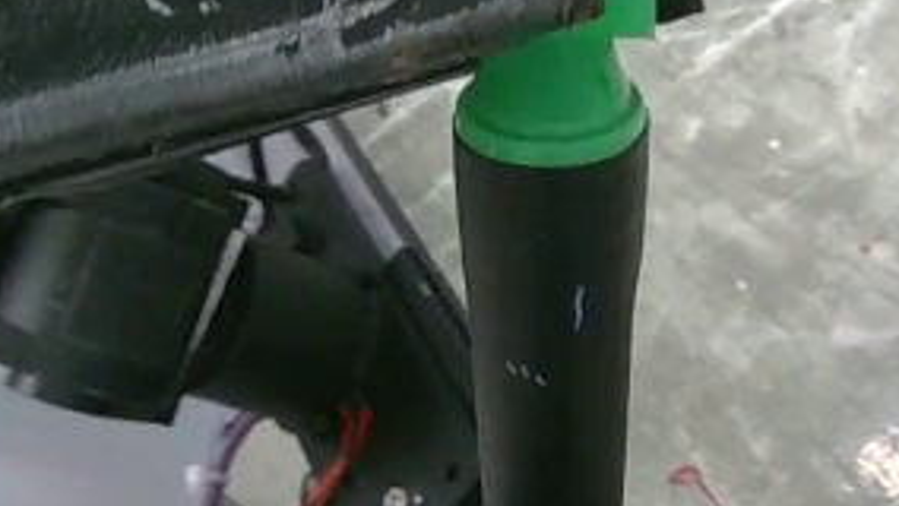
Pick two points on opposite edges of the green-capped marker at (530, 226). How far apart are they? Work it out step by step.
Real size ≈ 1.5 cm
Opposite edges: (463, 226), (641, 226)
Apparent size = 641 - 463 = 178 px
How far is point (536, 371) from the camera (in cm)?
10.7
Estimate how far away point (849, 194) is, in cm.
35.3
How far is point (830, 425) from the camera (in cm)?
33.8
